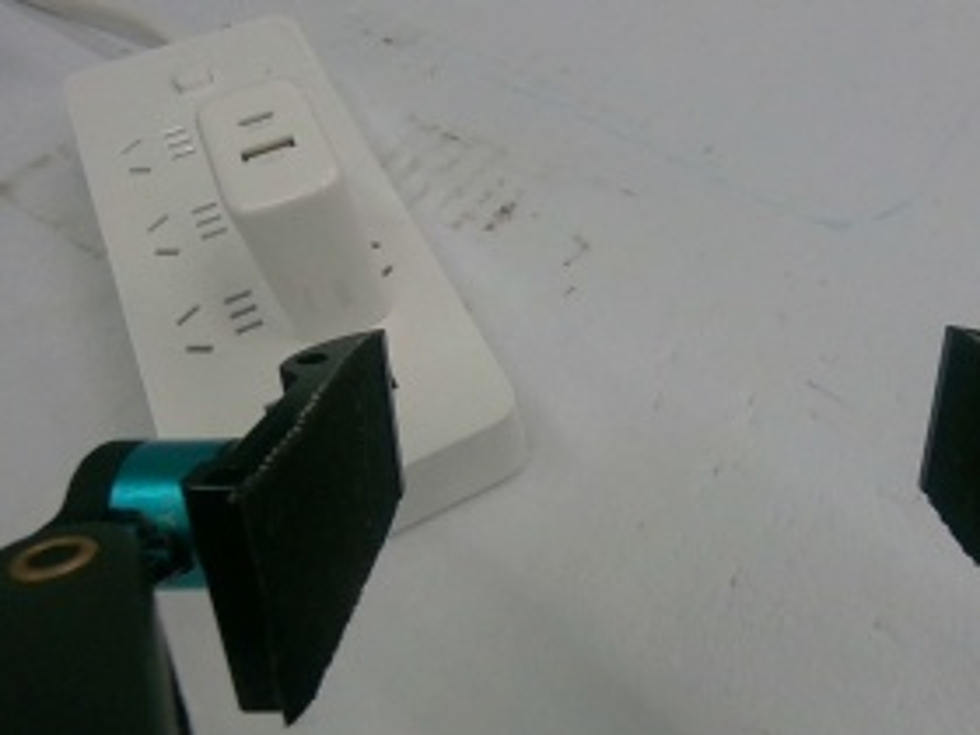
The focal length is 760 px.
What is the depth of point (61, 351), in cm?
24.6
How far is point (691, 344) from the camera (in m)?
0.24
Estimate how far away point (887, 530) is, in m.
0.21
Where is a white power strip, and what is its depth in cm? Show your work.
Position in the image: (232, 295)
Edges: (140, 365), (405, 208)
Span in the image = √((405 − 140)² + (365 − 208)²) = 308 px
Real span ≈ 8.7 cm
Depth = focal length × real span ÷ span in the image = 760 × 8.7 ÷ 308 = 21.5 cm
